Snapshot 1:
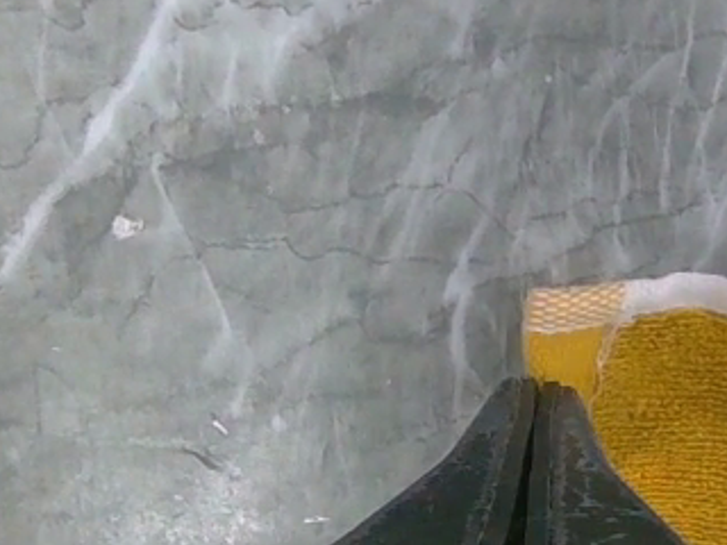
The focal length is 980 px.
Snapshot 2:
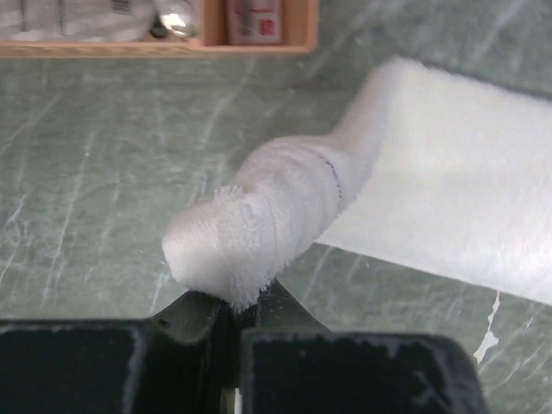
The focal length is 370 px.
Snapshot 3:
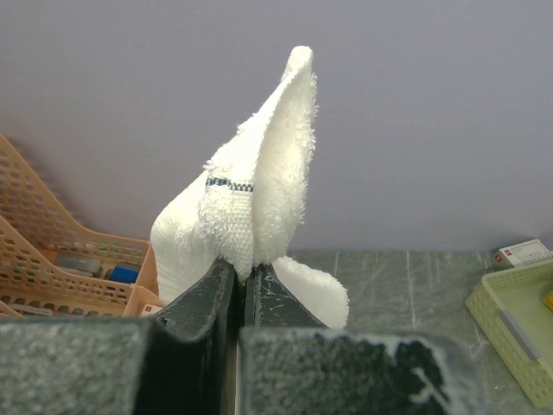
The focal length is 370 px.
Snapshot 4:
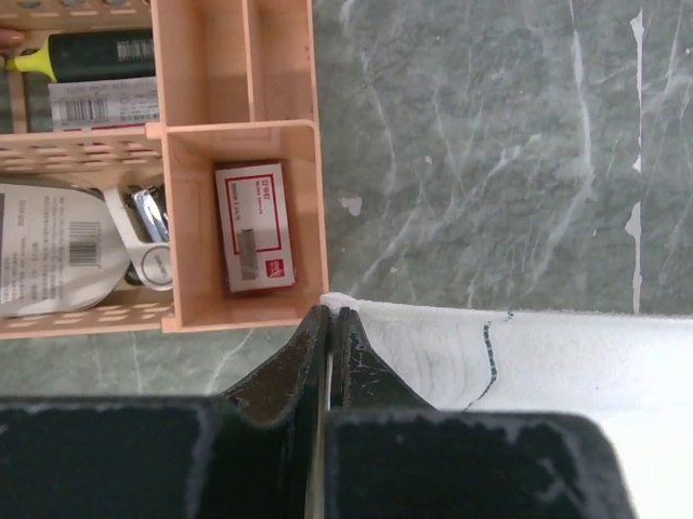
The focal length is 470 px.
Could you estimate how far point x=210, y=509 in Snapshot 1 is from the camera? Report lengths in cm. ~16.6 centimeters
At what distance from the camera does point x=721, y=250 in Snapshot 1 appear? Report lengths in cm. ~15.0 centimeters
